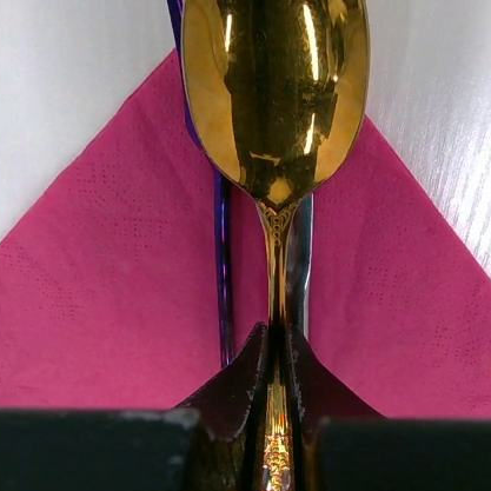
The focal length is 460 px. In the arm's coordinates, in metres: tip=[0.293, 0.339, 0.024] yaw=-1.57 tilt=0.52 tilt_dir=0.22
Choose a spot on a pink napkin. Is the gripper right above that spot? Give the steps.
Pink napkin: at (88, 311)
Spot straight below the gripper: (276, 337)
Gap right in the picture ~ -0.067 m
Gap up in the picture ~ 0.002 m
Picture right, in the arm's axes = (cos(yaw), sin(yaw)) = (cos(-1.57), sin(-1.57)) = (0.001, -1.000)
Picture up, in the arm's axes = (-sin(yaw), cos(yaw)) = (1.000, 0.001)
Move = gap right * picture right + gap up * picture up = -0.067 * (0.001, -1.000) + 0.002 * (1.000, 0.001) = (0.002, 0.067) m
New position = tip + move = (0.293, 0.339) + (0.002, 0.067) = (0.295, 0.406) m
Length of the move = sqrt(0.002**2 + 0.067**2) = 0.067 m
Lined up (within 0.02 m)? 0.067 >= 0.02, so no
